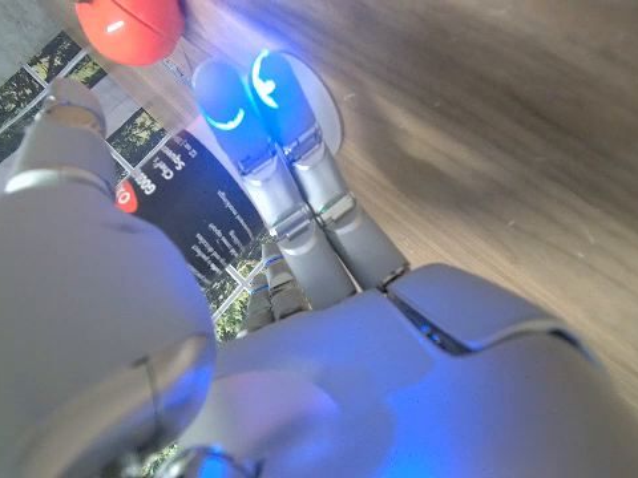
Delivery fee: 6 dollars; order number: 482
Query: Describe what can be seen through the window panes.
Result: Green, leafy plants can be seen outside.
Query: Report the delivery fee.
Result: The delivery fee is 6 dollars.
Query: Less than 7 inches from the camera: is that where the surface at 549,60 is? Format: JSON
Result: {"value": true}
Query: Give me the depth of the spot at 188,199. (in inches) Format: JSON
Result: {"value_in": 4.6}
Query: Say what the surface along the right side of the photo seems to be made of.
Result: It seems to be made of wood or a wood-look material.
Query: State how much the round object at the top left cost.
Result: Can't tell from the photo.
